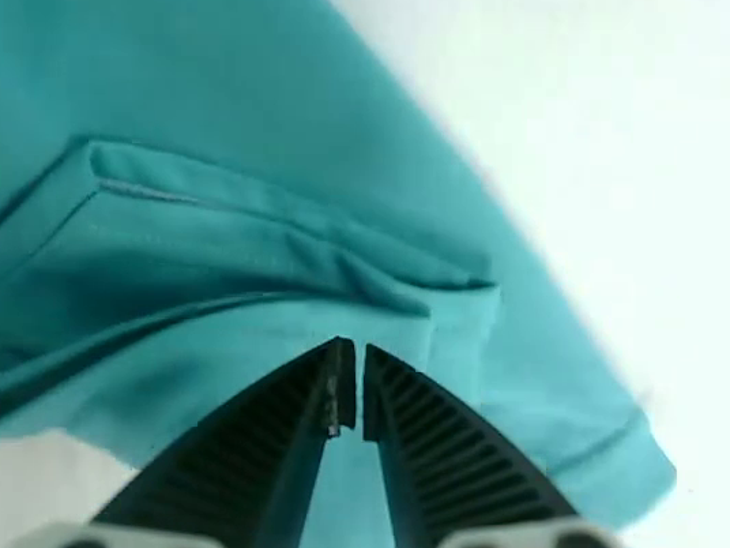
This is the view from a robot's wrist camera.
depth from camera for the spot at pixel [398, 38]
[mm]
146 mm

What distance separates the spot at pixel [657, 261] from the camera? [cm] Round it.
16 cm

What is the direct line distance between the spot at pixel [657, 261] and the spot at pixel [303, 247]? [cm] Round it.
9 cm

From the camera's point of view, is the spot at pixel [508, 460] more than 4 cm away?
yes

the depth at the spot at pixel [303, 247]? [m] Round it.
0.15 m

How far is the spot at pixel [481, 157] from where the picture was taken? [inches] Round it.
6 in

